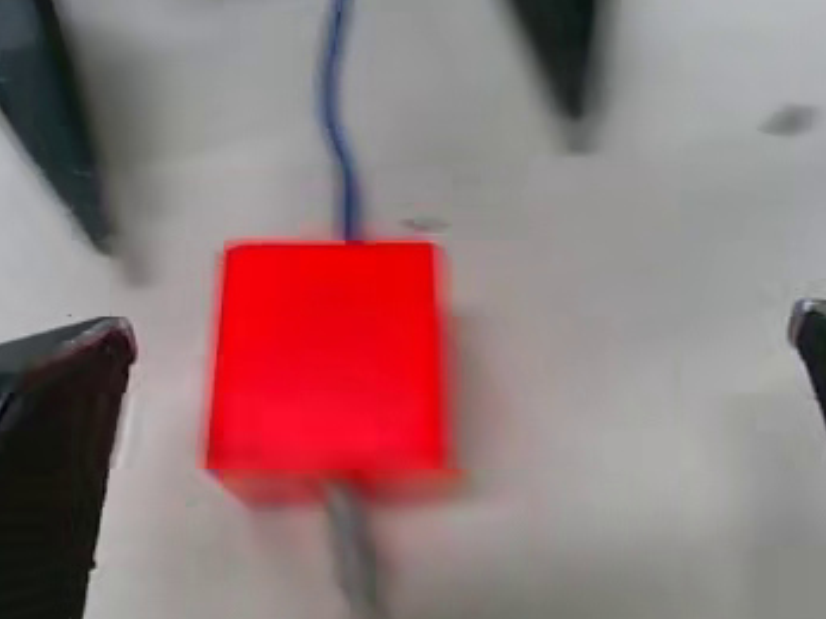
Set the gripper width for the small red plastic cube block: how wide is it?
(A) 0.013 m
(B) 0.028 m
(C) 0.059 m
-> (B)
